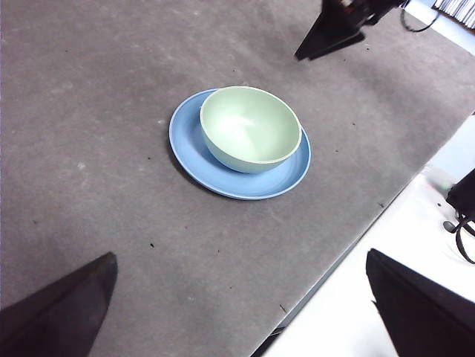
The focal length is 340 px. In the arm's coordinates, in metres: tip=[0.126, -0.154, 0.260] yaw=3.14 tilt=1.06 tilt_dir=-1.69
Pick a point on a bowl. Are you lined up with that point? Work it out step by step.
Bowl: at (249, 127)
Going straight down, the gripper lands: below the picture
Gap right in the picture ≈ 0.052 m
Gap up in the picture ≈ 0.326 m
Picture right, in the arm's axes = (cos(yaw), sin(yaw)) = (cos(3.14), sin(3.14)) = (-1.000, 0.002)
Picture up, in the arm's axes = (-sin(yaw), cos(yaw)) = (-0.002, -1.000)
Move = gap right × picture right + gap up × picture up = 0.052 × (-1.000, 0.002) + 0.326 × (-0.002, -1.000) = (-0.053, -0.326) m
Target = tip + move = (0.126, -0.154) + (-0.053, -0.326) = (0.073, -0.480) m
Distance to move = √((-0.053)² + (-0.326)²) = 0.330 m
Lined up (within 0.02 m)? 0.330 ≥ 0.02, so no
